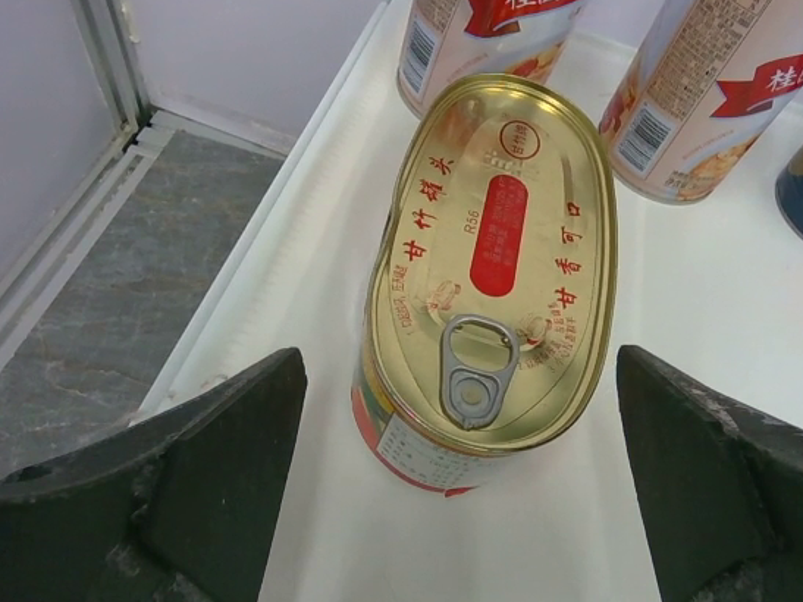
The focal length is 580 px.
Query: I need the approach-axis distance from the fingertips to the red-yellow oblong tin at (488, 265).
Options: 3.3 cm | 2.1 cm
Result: 3.3 cm
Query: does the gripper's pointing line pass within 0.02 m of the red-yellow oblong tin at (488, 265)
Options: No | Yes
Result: Yes
